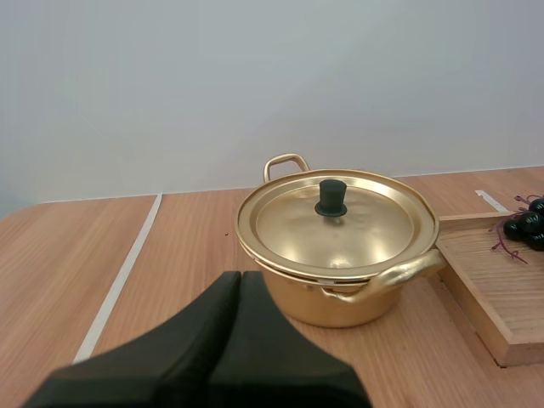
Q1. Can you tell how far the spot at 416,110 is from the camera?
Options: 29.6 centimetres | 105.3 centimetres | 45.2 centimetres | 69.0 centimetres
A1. 45.2 centimetres

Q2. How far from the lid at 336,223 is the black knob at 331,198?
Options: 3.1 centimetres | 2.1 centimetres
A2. 2.1 centimetres

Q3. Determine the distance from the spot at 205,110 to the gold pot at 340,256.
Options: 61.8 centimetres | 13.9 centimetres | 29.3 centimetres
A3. 29.3 centimetres

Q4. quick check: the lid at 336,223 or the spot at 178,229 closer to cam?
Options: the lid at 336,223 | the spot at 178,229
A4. the lid at 336,223

